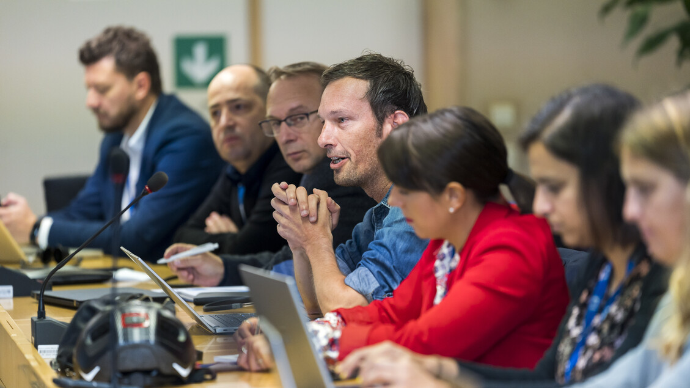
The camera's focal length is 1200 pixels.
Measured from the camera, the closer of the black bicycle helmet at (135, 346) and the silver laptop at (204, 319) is the black bicycle helmet.
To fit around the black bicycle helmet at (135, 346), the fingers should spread 17.3 centimetres.
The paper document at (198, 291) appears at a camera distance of 256.1 centimetres.
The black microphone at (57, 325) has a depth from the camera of 207.8 centimetres.
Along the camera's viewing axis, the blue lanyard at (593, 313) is 160.4 centimetres out.
